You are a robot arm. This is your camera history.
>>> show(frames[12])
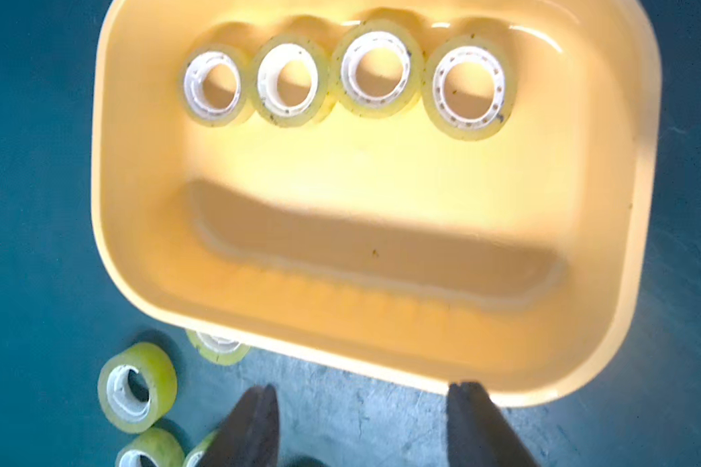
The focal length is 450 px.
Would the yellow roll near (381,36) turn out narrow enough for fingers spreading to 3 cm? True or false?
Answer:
False.
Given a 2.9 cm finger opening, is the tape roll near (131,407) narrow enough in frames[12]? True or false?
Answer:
False.
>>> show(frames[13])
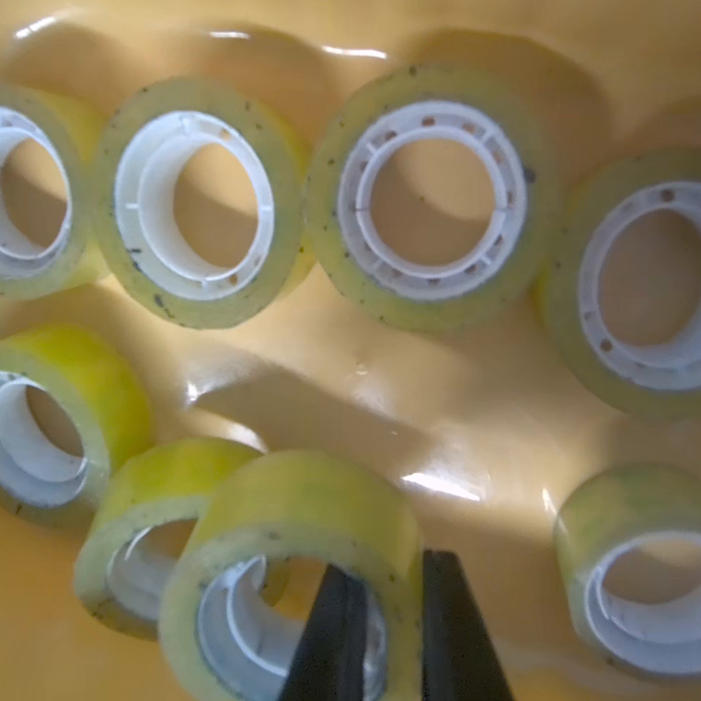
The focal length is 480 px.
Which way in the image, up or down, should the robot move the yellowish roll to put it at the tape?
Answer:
up
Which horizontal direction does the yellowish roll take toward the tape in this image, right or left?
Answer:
right
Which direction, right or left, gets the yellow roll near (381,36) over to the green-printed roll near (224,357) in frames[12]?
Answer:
left
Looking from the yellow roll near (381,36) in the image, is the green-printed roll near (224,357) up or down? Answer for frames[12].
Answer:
down
